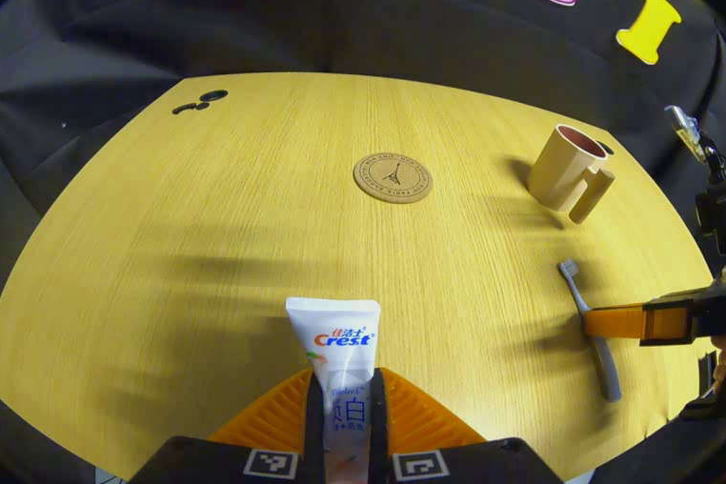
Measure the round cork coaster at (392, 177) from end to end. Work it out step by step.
Real size ≈ 9.3 cm
Endpoints: (353, 177), (431, 177)
Size in the image = 431 - 353 = 78 px
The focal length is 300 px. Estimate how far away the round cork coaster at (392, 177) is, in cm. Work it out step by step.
Distance from the camera = focal length * real size / size in the image = 300 * 9.3 / 78 = 35.8 cm
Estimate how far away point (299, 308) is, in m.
0.117
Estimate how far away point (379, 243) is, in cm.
28.2
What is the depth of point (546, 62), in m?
0.426
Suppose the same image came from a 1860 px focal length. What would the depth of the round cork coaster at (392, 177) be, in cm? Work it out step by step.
Distance from the camera = focal length * real size / size in the image = 1860 * 9.3 / 78 = 221.8 cm
